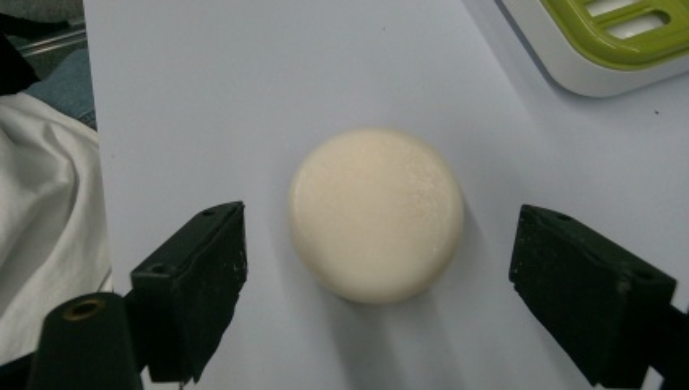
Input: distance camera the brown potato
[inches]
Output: brown potato not visible
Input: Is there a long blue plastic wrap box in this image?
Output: no
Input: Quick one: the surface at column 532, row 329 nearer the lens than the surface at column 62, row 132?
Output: yes
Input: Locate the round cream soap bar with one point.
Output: column 376, row 213
